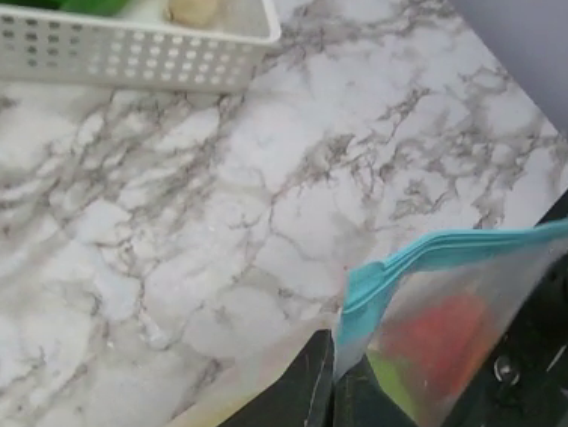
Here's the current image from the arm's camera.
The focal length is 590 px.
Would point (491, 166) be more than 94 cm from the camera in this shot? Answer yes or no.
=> No.
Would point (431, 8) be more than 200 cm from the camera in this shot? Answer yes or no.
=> No.
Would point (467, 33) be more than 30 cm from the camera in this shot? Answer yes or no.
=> Yes.
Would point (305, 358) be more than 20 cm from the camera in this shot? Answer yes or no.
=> No.
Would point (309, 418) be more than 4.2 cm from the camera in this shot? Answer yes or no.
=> Yes.
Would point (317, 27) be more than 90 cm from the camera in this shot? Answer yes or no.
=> No.
